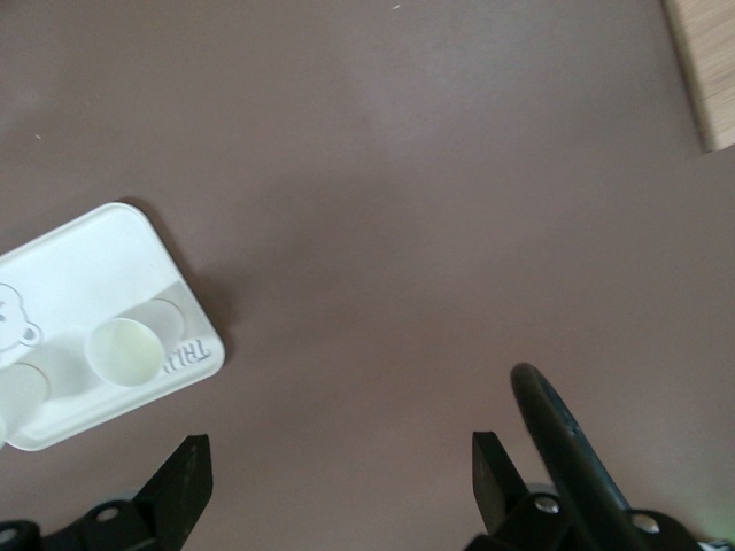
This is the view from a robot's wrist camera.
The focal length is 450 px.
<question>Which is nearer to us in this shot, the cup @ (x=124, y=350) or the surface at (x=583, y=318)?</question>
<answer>cup @ (x=124, y=350)</answer>
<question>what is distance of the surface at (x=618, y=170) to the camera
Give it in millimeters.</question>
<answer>464</answer>
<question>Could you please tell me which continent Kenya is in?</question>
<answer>Kenya is in Africa.</answer>
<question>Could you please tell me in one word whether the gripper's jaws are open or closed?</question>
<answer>Open</answer>
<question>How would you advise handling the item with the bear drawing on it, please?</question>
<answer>Keep it level when lifting it so that nothing resting on it slides or tips over.</answer>
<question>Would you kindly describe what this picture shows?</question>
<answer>A black gripper reaches over a brownish surface with a white tray holding white cups at the left and the corner of a light wooden object at the upper right.</answer>
